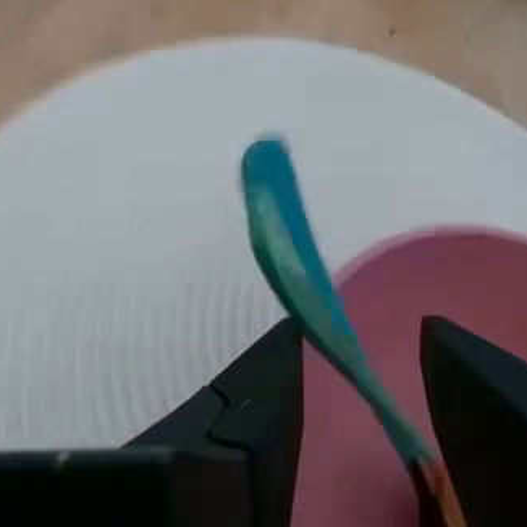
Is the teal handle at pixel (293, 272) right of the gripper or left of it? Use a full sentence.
With respect to the fingers, the teal handle at pixel (293, 272) is located on the left.

